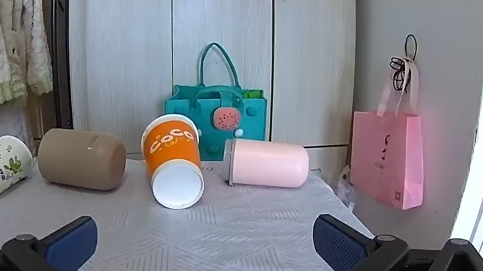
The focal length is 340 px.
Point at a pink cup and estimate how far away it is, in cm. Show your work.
Location: (266, 165)
Edges: (223, 161), (308, 165)
Size in pixels = sqrt((308 - 223)^2 + (165 - 161)^2) = 85 px
Real size ≈ 11.7 cm
Depth = focal length * real size / size in pixels = 340 * 11.7 / 85 = 46.8 cm
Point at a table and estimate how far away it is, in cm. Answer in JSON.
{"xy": [154, 261], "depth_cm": 28.9}
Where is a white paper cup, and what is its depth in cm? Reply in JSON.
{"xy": [1, 167], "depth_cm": 38.5}
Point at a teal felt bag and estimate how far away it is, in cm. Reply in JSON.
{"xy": [216, 117], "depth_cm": 95.8}
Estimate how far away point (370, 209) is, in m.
1.096
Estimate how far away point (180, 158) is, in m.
0.391
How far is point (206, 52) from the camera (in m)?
1.065
